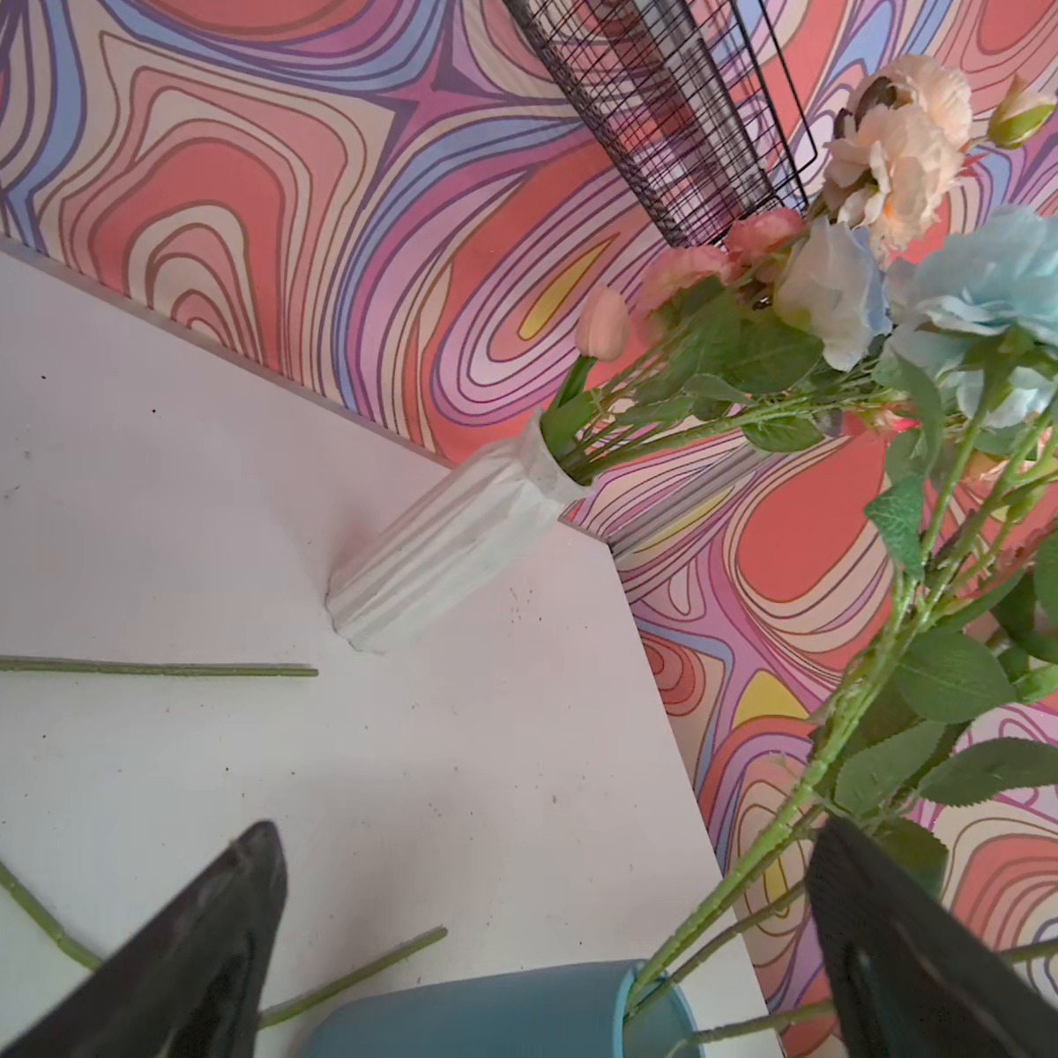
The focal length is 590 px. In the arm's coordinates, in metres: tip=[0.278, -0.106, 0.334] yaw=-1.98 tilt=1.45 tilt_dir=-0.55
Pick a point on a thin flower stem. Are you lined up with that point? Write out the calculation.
Thin flower stem: at (428, 938)
Where the gripper would land if lowered straight down: left of the image
Offset right in the image ≈ 0.229 m
Offset up in the image ≈ 0.119 m
Image right, in the arm's axes = (cos(yaw), sin(yaw)) = (cos(-1.98), sin(-1.98)) = (-0.398, -0.917)
Image up, in the arm's axes = (-sin(yaw), cos(yaw)) = (0.917, -0.398)
Move = offset right × image right + offset up × image up = 0.229 × (-0.398, -0.917) + 0.119 × (0.917, -0.398) = (0.018, -0.257) m
Target = tip + move = (0.278, -0.106) + (0.018, -0.257) = (0.296, -0.363) m
Distance to move = √(0.018² + (-0.257)²) = 0.258 m
Lined up (within 0.02 m)? 0.258 ≥ 0.02, so no
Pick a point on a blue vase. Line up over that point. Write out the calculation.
Blue vase: at (552, 1011)
Where the gripper would land if lowered straight down: left of the image
Offset right in the image ≈ 0.159 m
Offset up in the image ≈ 0.035 m
Image right, in the arm's axes = (cos(yaw), sin(yaw)) = (cos(-1.98), sin(-1.98)) = (-0.398, -0.917)
Image up, in the arm's axes = (-sin(yaw), cos(yaw)) = (0.917, -0.398)
Move = offset right × image right + offset up × image up = 0.159 × (-0.398, -0.917) + 0.035 × (0.917, -0.398) = (-0.031, -0.160) m
Target = tip + move = (0.278, -0.106) + (-0.031, -0.160) = (0.247, -0.266) m
Distance to move = √((-0.031)² + (-0.160)²) = 0.163 m
Already lined up (within 0.02 m)? 0.163 ≥ 0.02, so no
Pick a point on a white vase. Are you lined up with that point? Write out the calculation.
White vase: at (469, 526)
Where the gripper would land if lowered straight down: left of the image
Offset right in the image ≈ 0.086 m
Offset up in the image ≈ 0.289 m
Image right, in the arm's axes = (cos(yaw), sin(yaw)) = (cos(-1.98), sin(-1.98)) = (-0.398, -0.917)
Image up, in the arm's axes = (-sin(yaw), cos(yaw)) = (0.917, -0.398)
Move = offset right × image right + offset up × image up = 0.086 × (-0.398, -0.917) + 0.289 × (0.917, -0.398) = (0.231, -0.194) m
Target = tip + move = (0.278, -0.106) + (0.231, -0.194) = (0.509, -0.300) m
Distance to move = √(0.231² + (-0.194)²) = 0.302 m
Lined up (within 0.02 m)? 0.302 ≥ 0.02, so no
